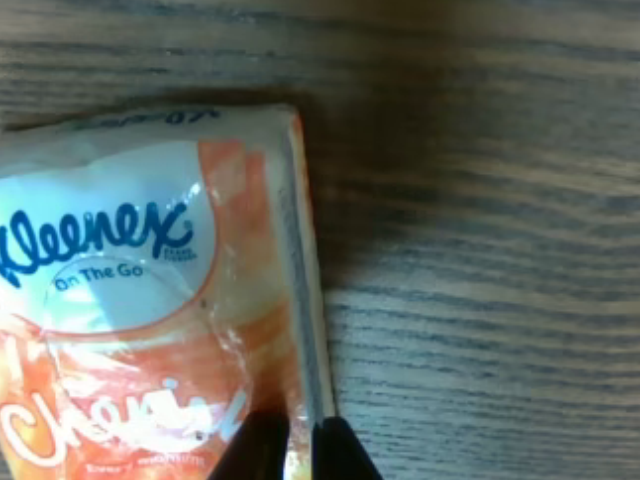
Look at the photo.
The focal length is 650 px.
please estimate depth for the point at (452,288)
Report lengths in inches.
roughly 4.5 in
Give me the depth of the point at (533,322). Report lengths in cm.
roughly 11.7 cm
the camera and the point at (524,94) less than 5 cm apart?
no
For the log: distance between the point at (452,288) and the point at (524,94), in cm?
roughly 3.6 cm
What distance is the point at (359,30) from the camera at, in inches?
roughly 3.8 in
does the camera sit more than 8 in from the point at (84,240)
no
